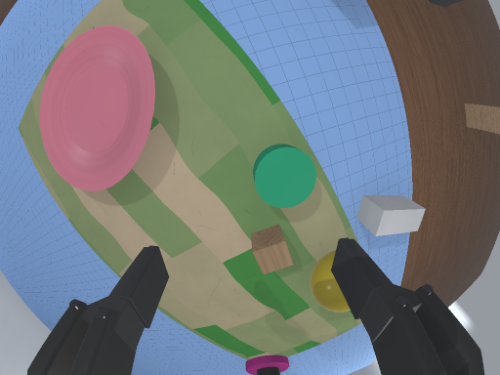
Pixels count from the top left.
| fingertips to the cube seen at [270, 249] along approach axis (mm) | 58 |
| the plate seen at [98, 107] from fingertips, gripper axes (mm) | 138 left, 89 up and 82 forward |
| finger alignment to the cap (mm) | 28 right and 24 up |
| fingertips to the spot at pixel [231, 133] (mm) | 12 left, 54 up and 87 forward |
| the spot at pixel [194, 264] gripper-relative location (mm) | 57 left, 78 down and 86 forward |
| L/R of the cube seen at [270, 249] w.r.t. gripper | right |
| L/R of the block seen at [390, 214] w.r.t. gripper | right |
